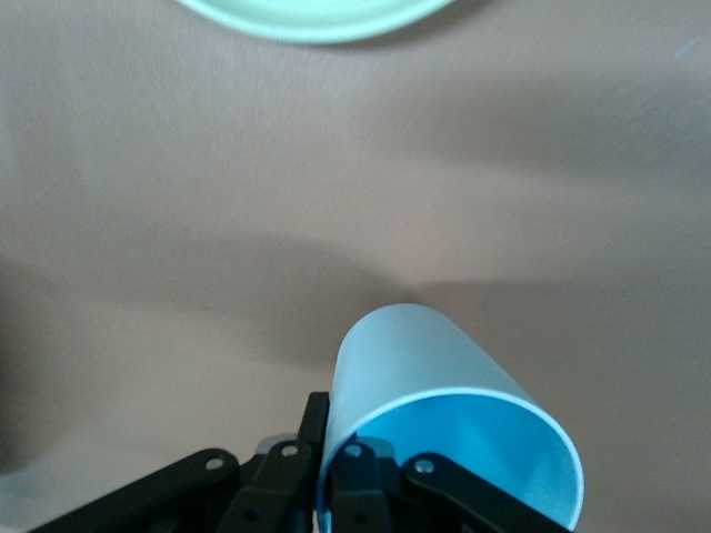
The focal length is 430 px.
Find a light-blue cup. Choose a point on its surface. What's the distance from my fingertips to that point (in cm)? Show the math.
Where the fingertips would meet: at (331, 434), depth ≈ 16.4 cm
Light-blue cup: at (416, 385), depth ≈ 11.8 cm
Ahead = object depth - fingertip depth = 11.8 - 16.4 = -4.6 cm
Right of the fingertips ≈ 2.6 cm
Down from the fingertips ≈ -3.1 cm
Straight-line distance = √(ahead² + right² + down²) = √((-4.6)² + 2.6² + (-3.1)²) = 6.1 cm
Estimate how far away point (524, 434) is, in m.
0.15
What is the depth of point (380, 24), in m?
0.15
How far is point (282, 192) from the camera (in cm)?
20.7
